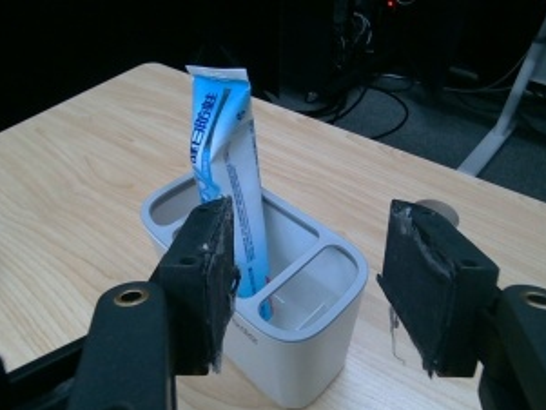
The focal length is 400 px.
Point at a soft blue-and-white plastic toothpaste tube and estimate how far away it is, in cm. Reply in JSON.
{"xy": [224, 153], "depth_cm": 22.5}
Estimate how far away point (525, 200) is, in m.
0.415
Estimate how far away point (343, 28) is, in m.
1.687
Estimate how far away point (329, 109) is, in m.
1.769
